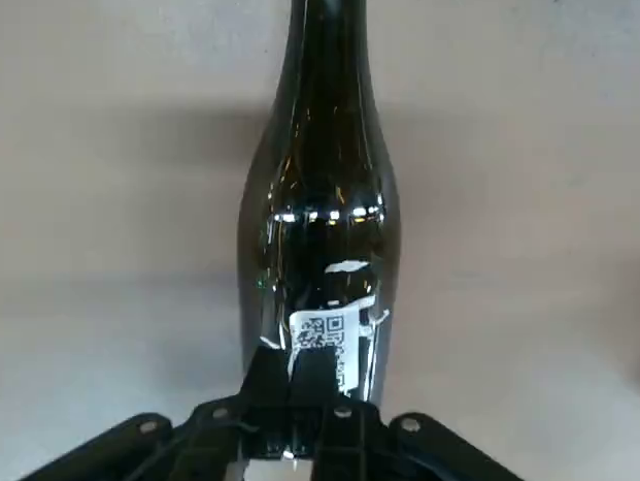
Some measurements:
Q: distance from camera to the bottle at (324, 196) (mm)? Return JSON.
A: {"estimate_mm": 180}
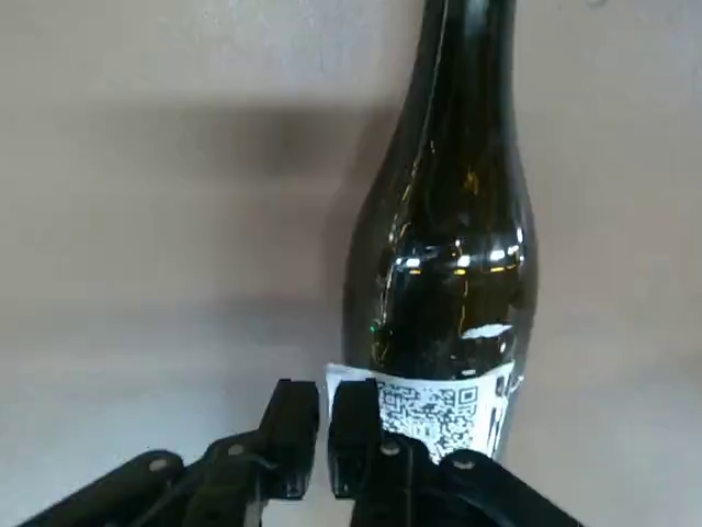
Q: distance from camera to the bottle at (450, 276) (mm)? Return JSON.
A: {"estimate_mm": 160}
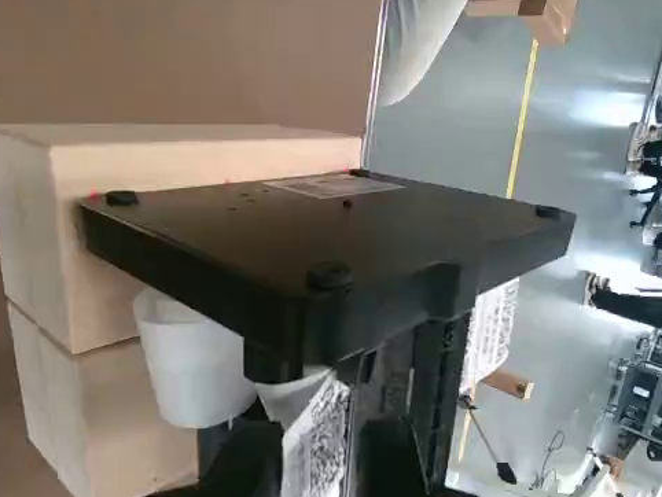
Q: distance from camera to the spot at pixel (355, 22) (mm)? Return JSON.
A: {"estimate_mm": 468}
